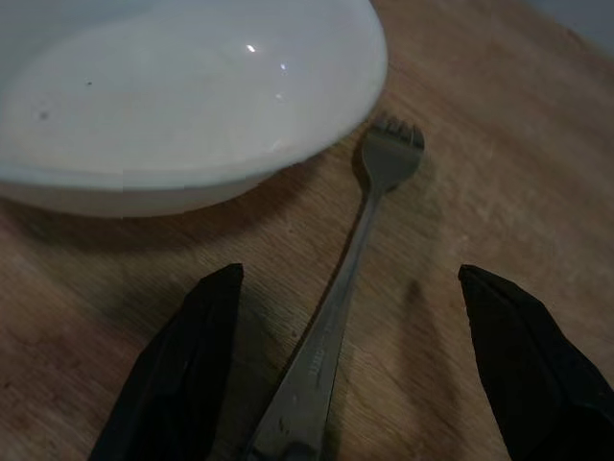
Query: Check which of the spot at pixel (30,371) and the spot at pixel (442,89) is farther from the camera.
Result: The spot at pixel (442,89).
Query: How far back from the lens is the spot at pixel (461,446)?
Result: 10.6 centimetres.
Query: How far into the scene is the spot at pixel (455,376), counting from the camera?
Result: 11.7 centimetres.
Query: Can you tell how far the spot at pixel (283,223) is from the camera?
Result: 12.9 centimetres.
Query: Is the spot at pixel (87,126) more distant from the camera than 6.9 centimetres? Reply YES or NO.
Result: YES.
